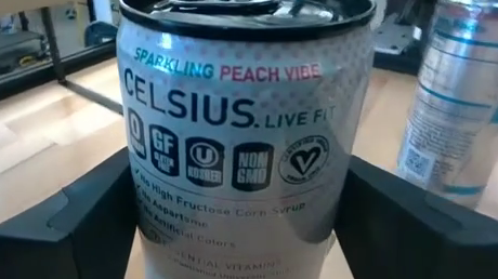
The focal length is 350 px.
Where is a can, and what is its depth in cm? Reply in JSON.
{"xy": [246, 47], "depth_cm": 5.9}
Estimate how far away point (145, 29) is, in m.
0.07
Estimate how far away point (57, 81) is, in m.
0.43
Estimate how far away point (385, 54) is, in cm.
41.4
